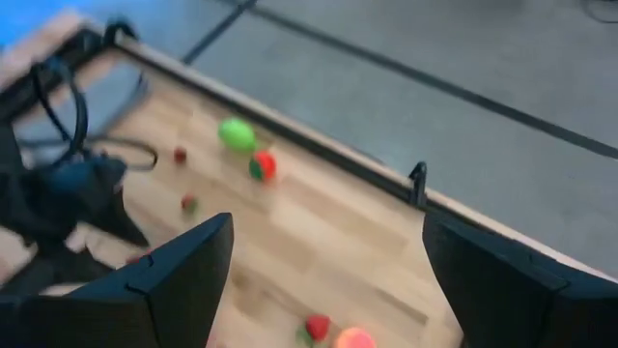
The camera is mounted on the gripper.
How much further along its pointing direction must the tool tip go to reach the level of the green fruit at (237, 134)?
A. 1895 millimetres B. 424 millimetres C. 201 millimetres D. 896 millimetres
B. 424 millimetres
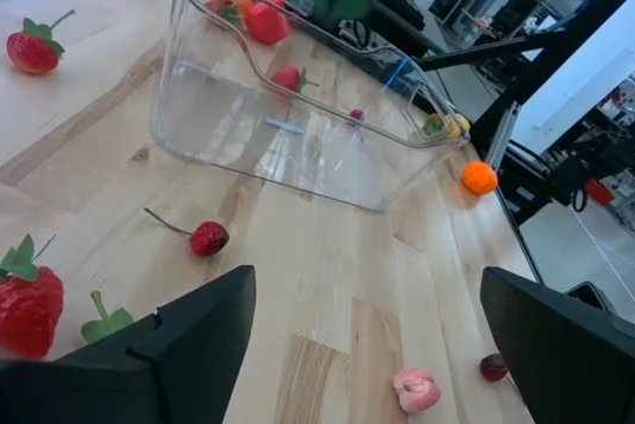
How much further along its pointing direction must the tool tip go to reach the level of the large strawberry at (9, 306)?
15 millimetres.
